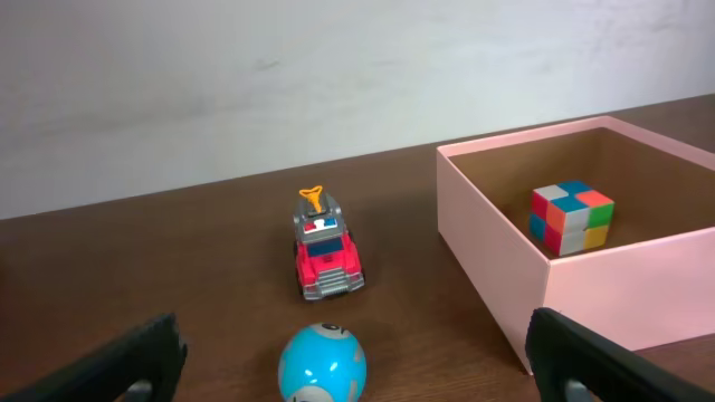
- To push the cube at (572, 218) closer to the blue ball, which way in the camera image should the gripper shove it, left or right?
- left
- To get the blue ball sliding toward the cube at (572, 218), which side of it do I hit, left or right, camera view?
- left
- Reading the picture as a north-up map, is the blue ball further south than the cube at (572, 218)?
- yes
